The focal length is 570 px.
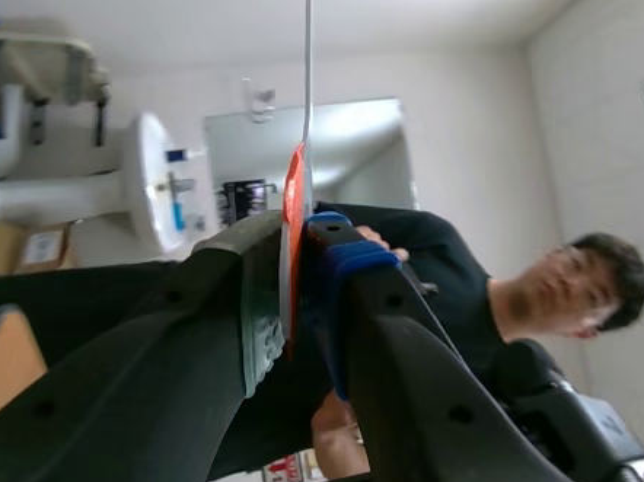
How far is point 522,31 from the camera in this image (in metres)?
2.43

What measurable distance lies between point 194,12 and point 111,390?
7.039 feet

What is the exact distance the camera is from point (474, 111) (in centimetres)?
259.0

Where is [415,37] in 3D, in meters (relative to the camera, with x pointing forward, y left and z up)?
(2.375, -0.401, 0.869)

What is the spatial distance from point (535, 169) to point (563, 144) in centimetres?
19.9

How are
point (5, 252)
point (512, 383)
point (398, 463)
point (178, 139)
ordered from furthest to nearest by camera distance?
1. point (178, 139)
2. point (5, 252)
3. point (512, 383)
4. point (398, 463)

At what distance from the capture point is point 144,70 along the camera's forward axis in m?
2.43

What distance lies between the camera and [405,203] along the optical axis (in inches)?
105.50

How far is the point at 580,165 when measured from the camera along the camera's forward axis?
2378mm

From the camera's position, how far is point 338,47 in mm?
2405

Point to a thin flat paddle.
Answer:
[309, 61]

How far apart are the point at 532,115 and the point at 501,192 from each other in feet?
1.30

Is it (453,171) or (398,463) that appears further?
(453,171)

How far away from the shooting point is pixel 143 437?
0.07 metres

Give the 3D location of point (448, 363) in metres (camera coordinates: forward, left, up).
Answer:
(0.075, -0.017, -0.016)

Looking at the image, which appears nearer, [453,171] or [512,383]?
[512,383]

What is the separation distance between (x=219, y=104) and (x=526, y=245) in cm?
155.9

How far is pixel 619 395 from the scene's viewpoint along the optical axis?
7.787ft
